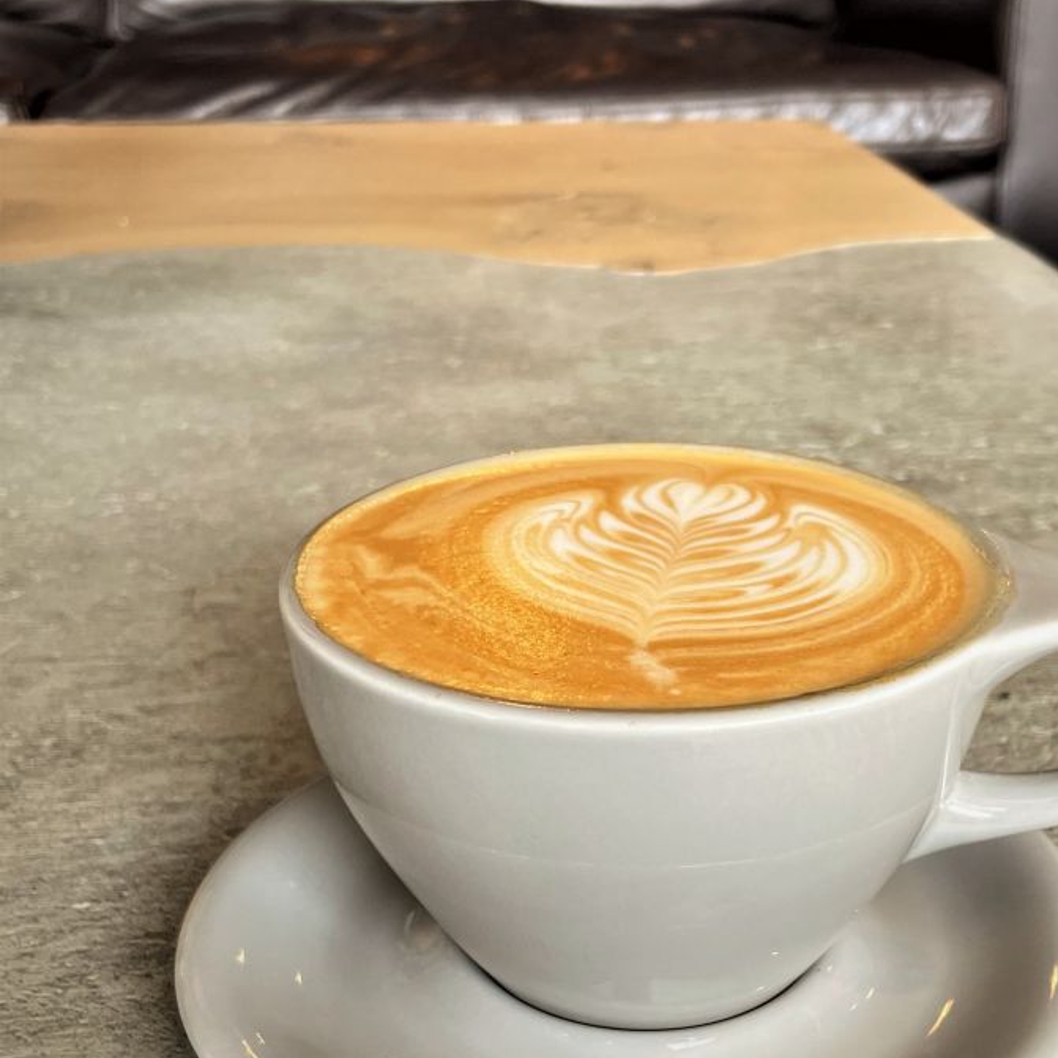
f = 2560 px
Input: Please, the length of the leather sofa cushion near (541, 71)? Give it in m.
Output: 0.73
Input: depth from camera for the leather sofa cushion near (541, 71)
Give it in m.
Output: 1.98
